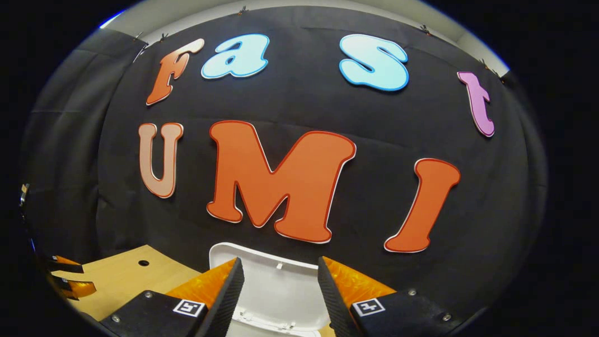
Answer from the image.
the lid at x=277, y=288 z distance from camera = 0.157 m
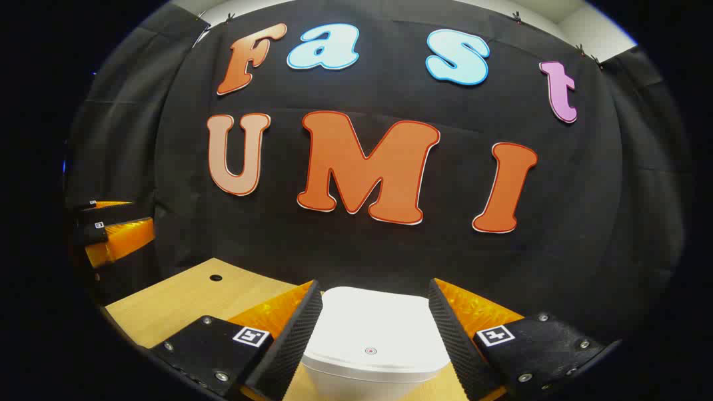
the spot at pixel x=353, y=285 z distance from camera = 0.696 m
